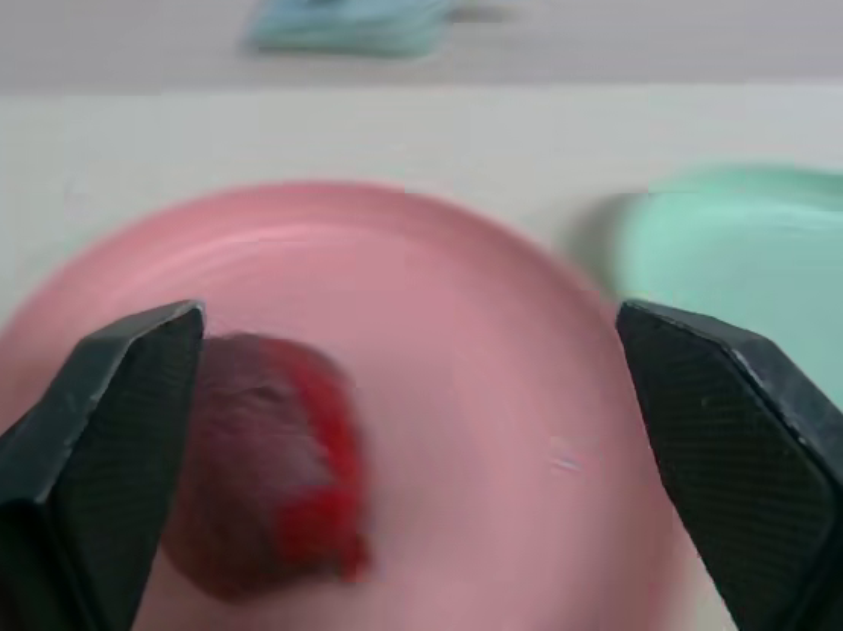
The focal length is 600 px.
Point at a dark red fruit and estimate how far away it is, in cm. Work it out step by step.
Position in the image: (274, 466)
Edge pixels: (260, 334), (266, 591)
Apparent span = √((266 - 260)² + (591 - 334)²) = 257 px
Real span ≈ 5.5 cm
Depth = focal length × real span / apparent span = 600 × 5.5 / 257 = 12.8 cm
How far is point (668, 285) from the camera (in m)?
0.224
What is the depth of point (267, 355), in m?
0.136
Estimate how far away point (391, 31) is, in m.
0.375
